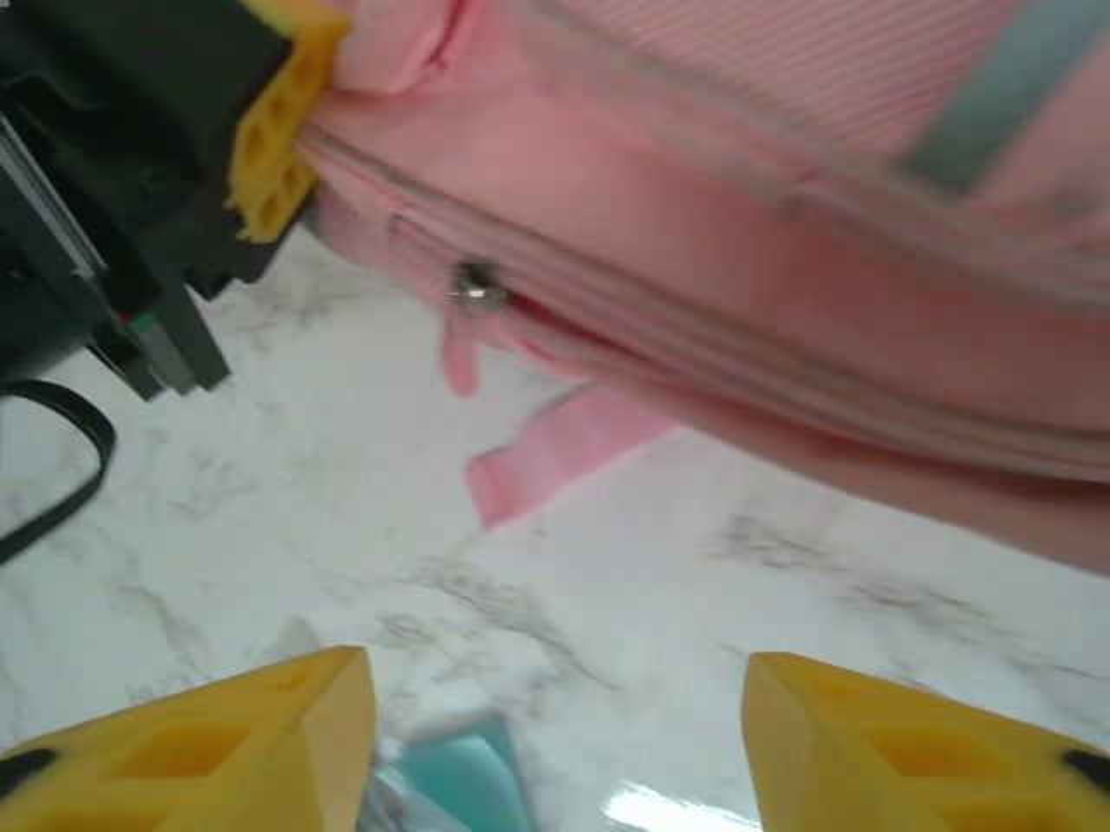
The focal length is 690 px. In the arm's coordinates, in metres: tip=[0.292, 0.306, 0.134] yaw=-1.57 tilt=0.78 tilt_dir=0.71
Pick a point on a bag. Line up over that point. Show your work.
Bag: pixel (781, 208)
Where the gripper would land: (791, 587)
Gap right in the picture ≈ 0.028 m
Gap up in the picture ≈ 0.068 m
Picture right, in the arm's axes = (cos(yaw), sin(yaw)) = (cos(-1.57), sin(-1.57)) = (0.001, -1.000)
Picture up, in the arm's axes = (-sin(yaw), cos(yaw)) = (1.000, 0.001)
Move = gap right × picture right + gap up × picture up = 0.028 × (0.001, -1.000) + 0.068 × (1.000, 0.001) = (0.068, -0.028) m
New position = tip + move = (0.292, 0.306) + (0.068, -0.028) = (0.360, 0.278) m
Distance to move = √(0.068² + (-0.028)²) = 0.074 m
Lined up before the move (within 0.02 m)? 0.074 ≥ 0.02, so no
